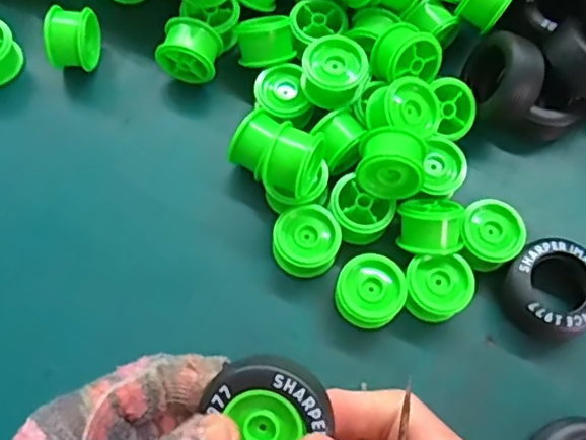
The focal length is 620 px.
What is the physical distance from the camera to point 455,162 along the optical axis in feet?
1.08

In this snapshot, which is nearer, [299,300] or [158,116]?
[299,300]

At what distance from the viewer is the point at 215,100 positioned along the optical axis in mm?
360

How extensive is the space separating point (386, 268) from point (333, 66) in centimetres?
10.9

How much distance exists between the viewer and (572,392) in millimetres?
312

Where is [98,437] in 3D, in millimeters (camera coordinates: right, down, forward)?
(-71, 80, 228)

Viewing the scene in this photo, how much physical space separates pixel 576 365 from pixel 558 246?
6.2 cm

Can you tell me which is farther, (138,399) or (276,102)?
(276,102)

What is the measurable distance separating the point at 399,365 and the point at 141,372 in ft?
0.43

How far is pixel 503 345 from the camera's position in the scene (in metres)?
0.32

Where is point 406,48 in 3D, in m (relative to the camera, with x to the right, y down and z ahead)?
(0.059, -0.090, 0.325)

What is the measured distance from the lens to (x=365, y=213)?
1.045 feet

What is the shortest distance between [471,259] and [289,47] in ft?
0.50

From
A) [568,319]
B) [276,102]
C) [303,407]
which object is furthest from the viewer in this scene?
[276,102]

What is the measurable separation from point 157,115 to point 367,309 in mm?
164

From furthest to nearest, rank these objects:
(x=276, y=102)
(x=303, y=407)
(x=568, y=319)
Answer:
(x=276, y=102) → (x=568, y=319) → (x=303, y=407)

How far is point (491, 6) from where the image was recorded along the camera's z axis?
0.34m

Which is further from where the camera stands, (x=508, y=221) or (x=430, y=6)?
(x=430, y=6)

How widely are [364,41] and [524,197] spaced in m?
0.12

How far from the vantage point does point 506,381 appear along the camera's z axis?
31.4cm

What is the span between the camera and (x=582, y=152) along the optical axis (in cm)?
36.3

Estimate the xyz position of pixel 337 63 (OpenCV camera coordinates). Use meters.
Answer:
(0.023, -0.082, 0.324)

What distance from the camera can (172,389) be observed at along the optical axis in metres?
0.25
